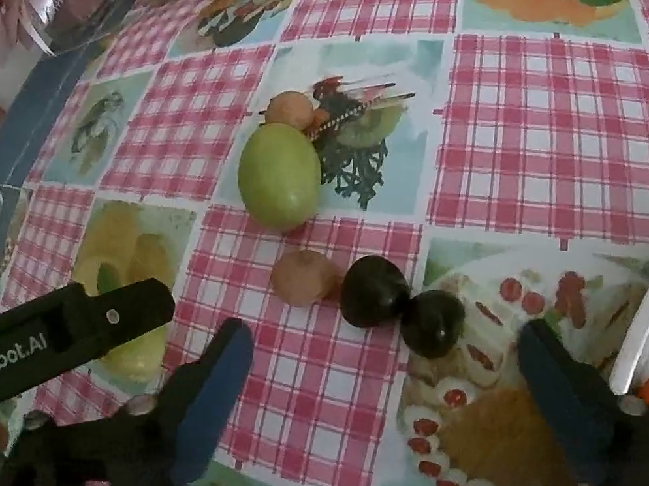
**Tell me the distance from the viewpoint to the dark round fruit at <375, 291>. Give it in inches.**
5.8 inches.

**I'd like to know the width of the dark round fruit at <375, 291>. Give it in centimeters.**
2.7 centimeters.

